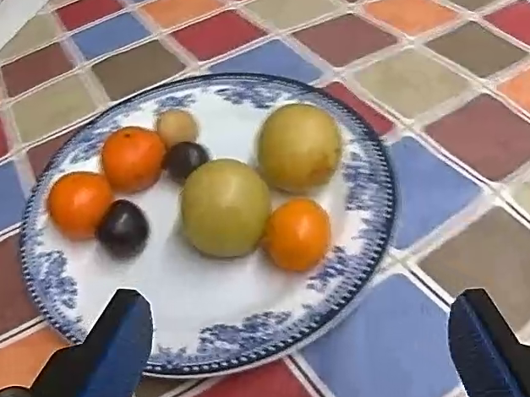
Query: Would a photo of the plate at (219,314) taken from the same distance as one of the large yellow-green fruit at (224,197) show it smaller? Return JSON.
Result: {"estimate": "no"}
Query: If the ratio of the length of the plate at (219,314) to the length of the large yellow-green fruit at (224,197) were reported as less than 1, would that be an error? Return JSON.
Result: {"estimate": "yes"}
